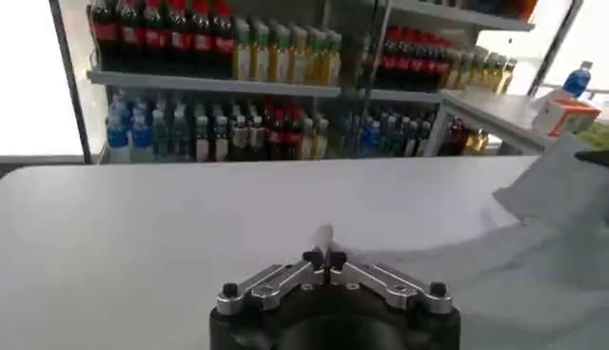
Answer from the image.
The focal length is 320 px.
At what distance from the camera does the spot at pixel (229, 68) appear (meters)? The spot at pixel (229, 68) sits about 1.150 meters away.
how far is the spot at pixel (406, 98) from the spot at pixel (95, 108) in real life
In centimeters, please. They're about 129.5 centimeters apart.
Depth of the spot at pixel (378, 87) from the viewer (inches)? I'd say 52.9 inches.
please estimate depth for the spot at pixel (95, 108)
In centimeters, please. About 121.6 centimeters.
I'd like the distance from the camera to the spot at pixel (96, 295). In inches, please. Estimated at 10.3 inches.
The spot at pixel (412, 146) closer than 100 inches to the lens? yes
